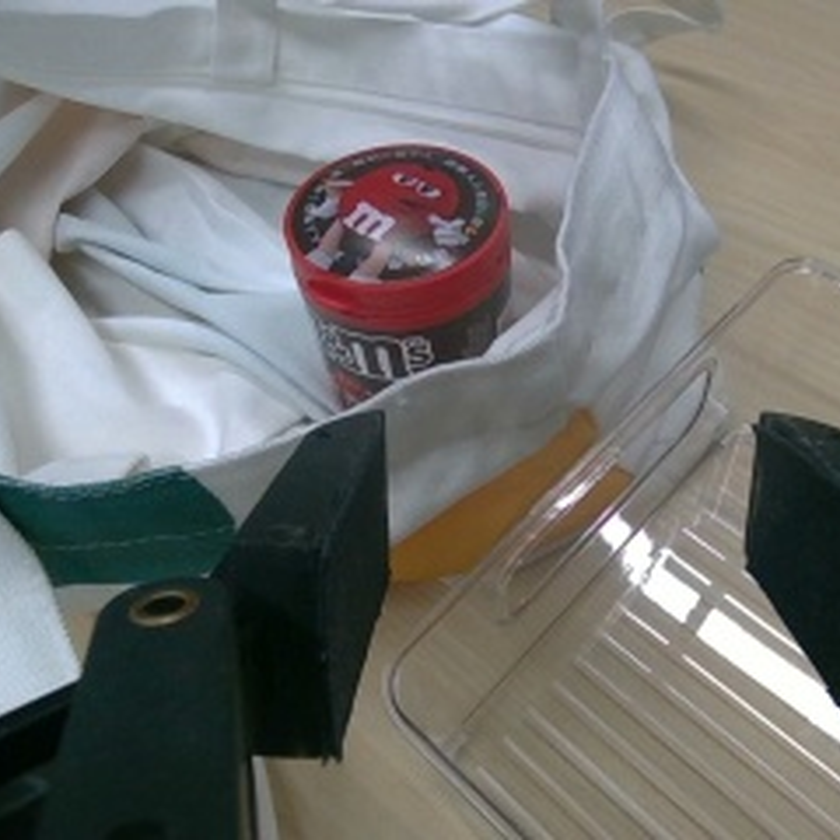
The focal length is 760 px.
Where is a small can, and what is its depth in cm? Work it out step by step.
Position in the image: (397, 215)
Edge pixels: (306, 295), (504, 225)
Span in the image = √((504 - 306)² + (295 - 225)²) = 210 px
Actual span ≈ 5.7 cm
Distance from the camera = focal length · actual span / span in the image = 760 · 5.7 / 210 = 20.6 cm
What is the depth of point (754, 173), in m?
0.342
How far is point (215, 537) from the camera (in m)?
0.158
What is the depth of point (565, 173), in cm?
24.7
